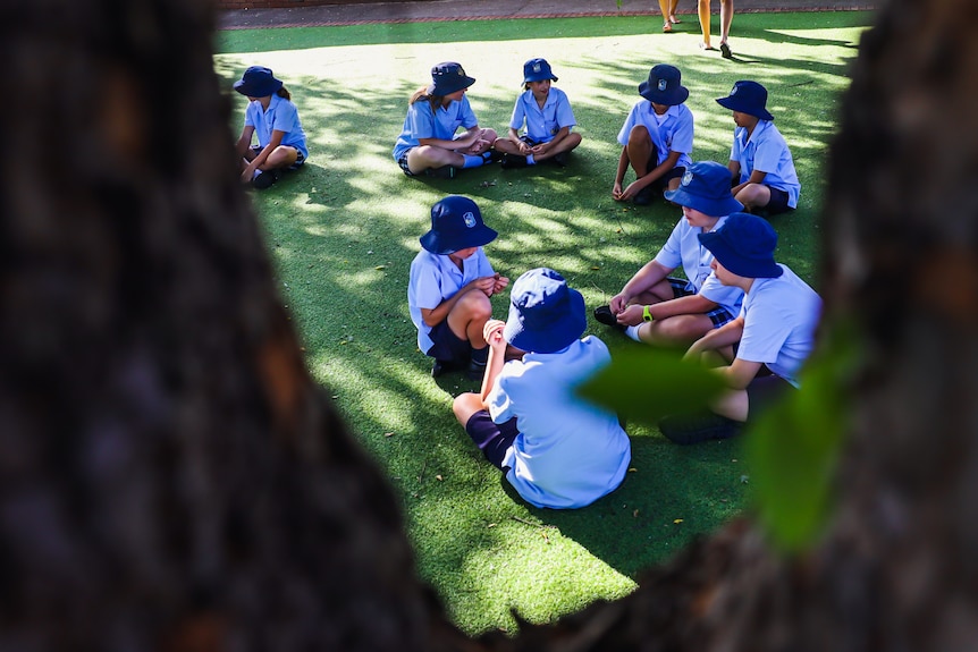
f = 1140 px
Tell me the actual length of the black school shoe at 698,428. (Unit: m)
0.24 m
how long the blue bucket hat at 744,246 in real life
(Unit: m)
0.27 m
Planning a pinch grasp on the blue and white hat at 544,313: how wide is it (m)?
0.24 m
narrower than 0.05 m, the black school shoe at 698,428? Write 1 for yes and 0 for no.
0
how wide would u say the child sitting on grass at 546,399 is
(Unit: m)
0.46 m
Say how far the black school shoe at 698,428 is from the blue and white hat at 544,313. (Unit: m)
0.59 m
